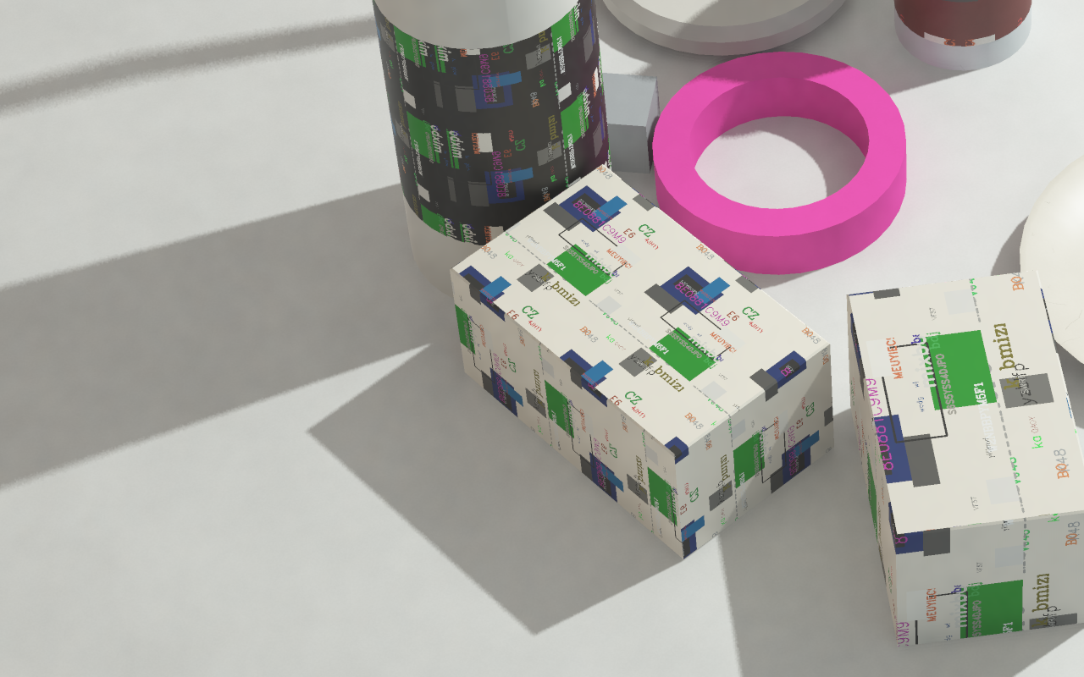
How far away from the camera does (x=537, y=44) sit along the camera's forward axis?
1.573 m

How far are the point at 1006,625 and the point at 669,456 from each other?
0.145m

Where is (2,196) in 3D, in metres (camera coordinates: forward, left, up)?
(1.750, 0.234, 0.062)

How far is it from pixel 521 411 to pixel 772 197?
0.158 meters

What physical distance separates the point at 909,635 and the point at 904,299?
132mm

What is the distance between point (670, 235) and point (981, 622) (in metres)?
0.202

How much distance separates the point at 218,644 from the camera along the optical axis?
1.583 metres

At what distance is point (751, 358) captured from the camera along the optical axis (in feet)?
5.152

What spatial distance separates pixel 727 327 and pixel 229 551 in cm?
21.9

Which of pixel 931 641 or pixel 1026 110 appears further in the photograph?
pixel 1026 110

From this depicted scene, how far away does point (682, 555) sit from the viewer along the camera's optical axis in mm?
1590

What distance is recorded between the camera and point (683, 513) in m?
1.571

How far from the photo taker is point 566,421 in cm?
160.6

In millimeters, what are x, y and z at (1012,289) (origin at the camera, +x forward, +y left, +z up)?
(1576, -184, 19)

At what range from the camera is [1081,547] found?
4.984 feet

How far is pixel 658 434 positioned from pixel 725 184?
20.3 cm

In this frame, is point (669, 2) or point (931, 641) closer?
point (931, 641)

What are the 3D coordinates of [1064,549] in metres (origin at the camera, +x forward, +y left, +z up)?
(1.519, -0.197, -0.080)

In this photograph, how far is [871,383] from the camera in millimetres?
1551

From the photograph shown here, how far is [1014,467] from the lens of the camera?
151.9cm

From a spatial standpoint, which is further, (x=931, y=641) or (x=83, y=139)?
(x=83, y=139)
